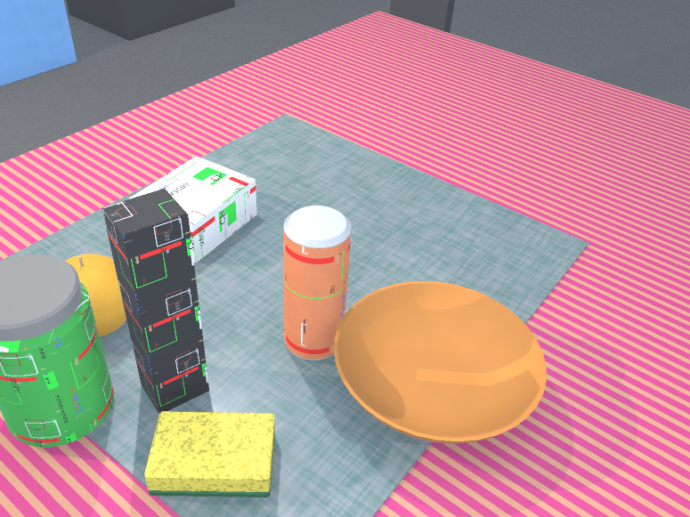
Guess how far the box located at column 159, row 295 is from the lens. approximately 45.2 cm
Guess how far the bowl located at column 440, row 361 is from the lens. approximately 57.7 cm
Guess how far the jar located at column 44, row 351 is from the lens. approximately 43.1 cm
